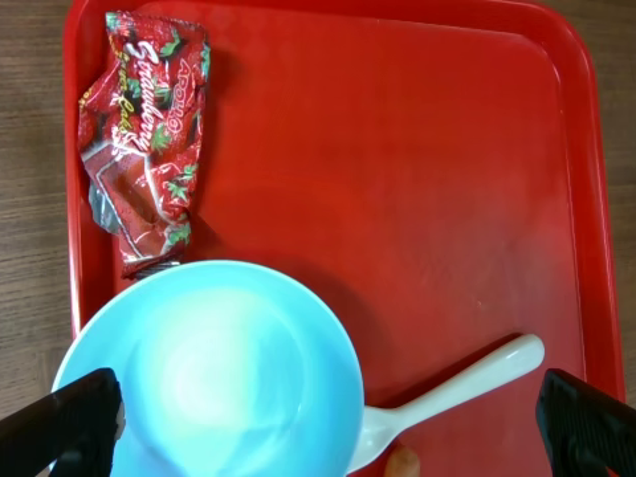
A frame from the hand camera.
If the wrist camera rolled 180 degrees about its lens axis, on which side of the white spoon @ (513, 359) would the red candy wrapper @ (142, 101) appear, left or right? right
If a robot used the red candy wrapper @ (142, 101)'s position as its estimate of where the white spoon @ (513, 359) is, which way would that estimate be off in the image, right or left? left
